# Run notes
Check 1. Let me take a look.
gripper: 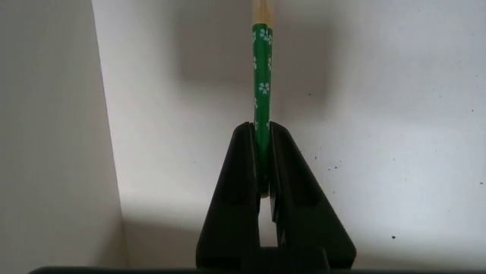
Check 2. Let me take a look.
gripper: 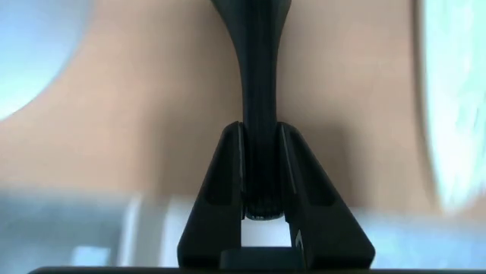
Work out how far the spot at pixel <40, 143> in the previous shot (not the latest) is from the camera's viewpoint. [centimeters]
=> about 13.4 cm
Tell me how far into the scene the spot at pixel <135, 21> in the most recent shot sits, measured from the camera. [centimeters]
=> about 14.7 cm
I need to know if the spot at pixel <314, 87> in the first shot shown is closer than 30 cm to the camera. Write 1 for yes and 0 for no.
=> 1
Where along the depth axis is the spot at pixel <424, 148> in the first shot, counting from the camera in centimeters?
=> about 15.4 cm
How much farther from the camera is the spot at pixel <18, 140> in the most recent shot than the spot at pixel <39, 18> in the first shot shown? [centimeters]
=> 2.0 cm
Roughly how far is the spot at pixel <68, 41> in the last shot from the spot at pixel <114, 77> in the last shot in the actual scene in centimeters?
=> about 3.4 cm
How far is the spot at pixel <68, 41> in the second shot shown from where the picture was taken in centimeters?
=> about 14.7 cm
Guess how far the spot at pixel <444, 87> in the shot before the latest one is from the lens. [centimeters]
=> about 13.8 cm
